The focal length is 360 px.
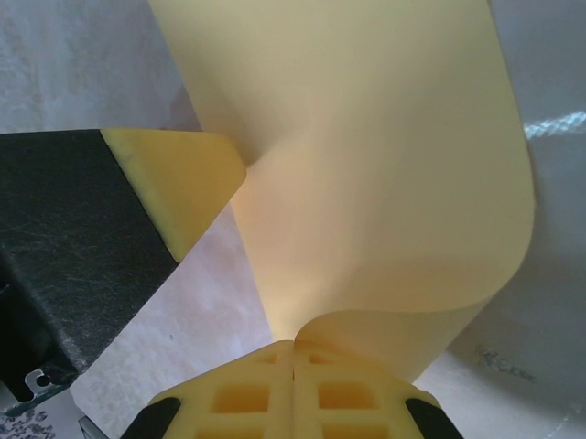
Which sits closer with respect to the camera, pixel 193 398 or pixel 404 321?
pixel 193 398

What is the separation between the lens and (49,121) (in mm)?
250

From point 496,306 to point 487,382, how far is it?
2.1 centimetres

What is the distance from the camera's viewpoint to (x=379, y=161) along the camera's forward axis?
89 mm

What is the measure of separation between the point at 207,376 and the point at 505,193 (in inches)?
2.77

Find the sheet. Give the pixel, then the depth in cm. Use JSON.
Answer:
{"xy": [366, 165], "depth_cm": 9.2}

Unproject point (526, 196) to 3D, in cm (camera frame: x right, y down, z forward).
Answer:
(4.6, -0.5, 7.0)

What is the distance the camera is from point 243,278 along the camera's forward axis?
0.14m

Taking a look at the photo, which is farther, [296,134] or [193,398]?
[296,134]

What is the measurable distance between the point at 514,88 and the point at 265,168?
0.07 meters

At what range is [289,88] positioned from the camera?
10.2 centimetres

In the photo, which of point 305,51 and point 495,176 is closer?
point 495,176

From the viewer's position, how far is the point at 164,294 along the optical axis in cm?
19.8

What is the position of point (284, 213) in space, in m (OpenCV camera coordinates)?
(-0.003, -0.003, 0.117)

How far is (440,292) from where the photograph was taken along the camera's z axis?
87 mm

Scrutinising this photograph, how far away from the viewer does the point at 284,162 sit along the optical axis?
0.365ft

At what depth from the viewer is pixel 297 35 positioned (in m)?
0.10

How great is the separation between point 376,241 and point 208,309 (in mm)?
102
